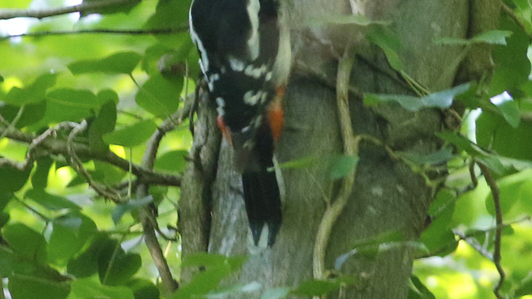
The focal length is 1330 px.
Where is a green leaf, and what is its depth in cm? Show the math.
Location: (418, 102)
Edges: (364, 103), (468, 88)
Apparent size = sqrt((468 - 364)^2 + (103 - 88)^2) = 105 px
True size: about 6.1 cm
Distance from the camera = focal length * true size / apparent size = 1330 * 6.1 / 105 = 77.3 cm
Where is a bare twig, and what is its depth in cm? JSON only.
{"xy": [151, 209], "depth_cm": 91.6}
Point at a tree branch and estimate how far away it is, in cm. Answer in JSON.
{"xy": [87, 5], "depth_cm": 95.0}
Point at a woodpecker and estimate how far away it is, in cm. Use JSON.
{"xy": [242, 61], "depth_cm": 92.7}
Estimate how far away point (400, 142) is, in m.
0.836
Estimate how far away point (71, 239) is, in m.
0.937
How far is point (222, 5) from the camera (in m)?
0.954
